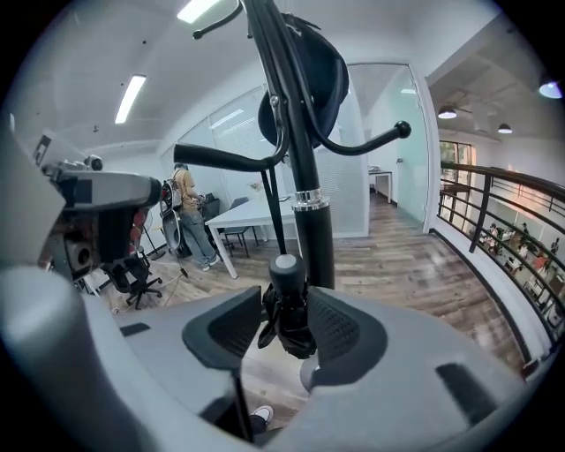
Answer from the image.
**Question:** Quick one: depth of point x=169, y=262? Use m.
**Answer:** 2.2

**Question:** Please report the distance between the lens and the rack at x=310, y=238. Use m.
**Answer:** 0.2

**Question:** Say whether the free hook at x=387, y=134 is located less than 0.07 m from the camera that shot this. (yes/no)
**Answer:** no

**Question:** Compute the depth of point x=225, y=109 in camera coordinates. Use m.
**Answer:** 1.7

